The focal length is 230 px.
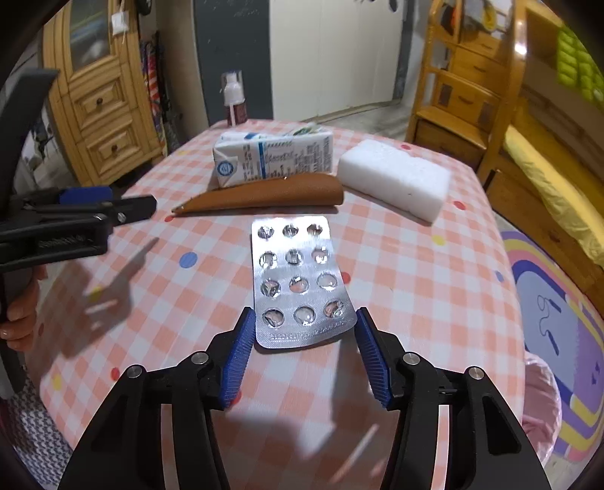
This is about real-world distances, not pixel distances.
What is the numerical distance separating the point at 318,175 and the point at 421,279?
0.113 m

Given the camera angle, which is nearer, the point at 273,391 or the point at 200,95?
the point at 273,391

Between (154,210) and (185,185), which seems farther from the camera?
(185,185)

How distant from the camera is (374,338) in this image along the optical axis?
0.300 feet

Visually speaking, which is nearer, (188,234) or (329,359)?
(329,359)

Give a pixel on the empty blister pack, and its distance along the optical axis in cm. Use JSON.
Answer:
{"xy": [298, 283], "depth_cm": 14.0}

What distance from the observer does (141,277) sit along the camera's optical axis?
14.4cm

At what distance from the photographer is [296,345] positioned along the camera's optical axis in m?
0.116

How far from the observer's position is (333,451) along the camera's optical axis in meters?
0.083

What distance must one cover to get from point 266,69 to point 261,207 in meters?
1.097

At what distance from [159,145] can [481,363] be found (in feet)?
4.142

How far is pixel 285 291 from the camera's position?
0.446ft

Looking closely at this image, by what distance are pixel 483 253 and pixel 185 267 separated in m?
0.242

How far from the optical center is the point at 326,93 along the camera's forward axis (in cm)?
123.5

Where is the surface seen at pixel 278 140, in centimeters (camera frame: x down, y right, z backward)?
(-9.7, -2.2, -17.6)

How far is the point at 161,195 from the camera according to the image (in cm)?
20.7

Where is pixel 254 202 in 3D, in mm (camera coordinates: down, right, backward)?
(-43, -40, -179)

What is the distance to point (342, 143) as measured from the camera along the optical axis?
27.2cm
